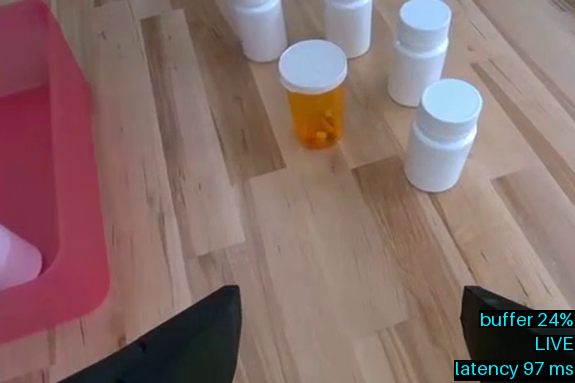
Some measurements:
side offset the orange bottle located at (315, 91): 1.3 cm left
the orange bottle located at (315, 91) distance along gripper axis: 18.2 cm
